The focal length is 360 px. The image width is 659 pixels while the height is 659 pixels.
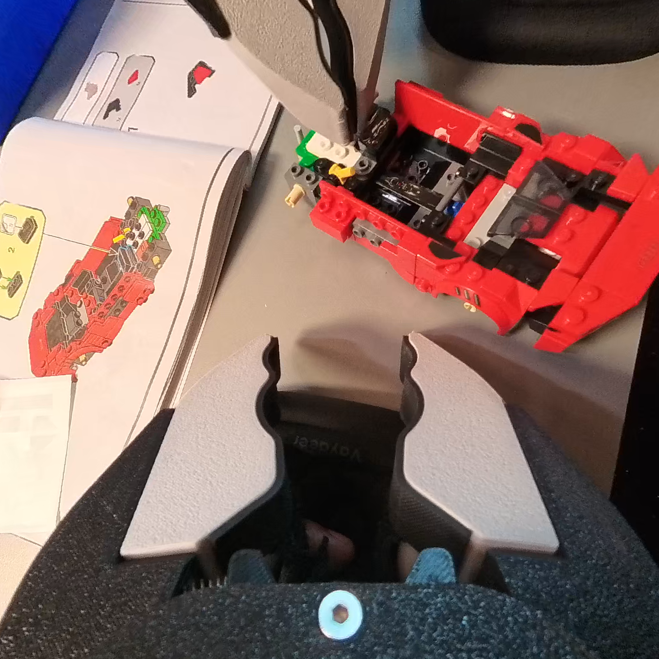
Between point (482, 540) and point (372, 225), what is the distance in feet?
0.360

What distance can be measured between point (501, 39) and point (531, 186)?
8.8 centimetres

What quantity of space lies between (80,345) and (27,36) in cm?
18.7

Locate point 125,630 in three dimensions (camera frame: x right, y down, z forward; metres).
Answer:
(-0.027, 0.040, 0.046)

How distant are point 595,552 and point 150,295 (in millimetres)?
178

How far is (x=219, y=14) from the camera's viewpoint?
111 mm

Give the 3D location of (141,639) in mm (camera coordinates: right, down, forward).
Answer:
(-25, 41, 45)

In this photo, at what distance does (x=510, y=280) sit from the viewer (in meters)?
0.116

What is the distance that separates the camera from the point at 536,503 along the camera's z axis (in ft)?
0.210

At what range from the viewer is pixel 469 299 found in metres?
0.127

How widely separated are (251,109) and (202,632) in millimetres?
211

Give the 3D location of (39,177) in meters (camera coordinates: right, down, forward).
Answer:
(-0.143, -0.073, 0.192)

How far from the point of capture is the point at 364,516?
4.43 inches

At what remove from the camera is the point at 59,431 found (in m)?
0.162

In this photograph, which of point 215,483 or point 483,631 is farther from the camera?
point 215,483

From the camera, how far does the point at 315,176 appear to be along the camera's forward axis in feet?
0.522

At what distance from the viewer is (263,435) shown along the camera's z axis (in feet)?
0.270

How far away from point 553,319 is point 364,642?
0.364 ft

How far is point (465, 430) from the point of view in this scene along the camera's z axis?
0.267ft
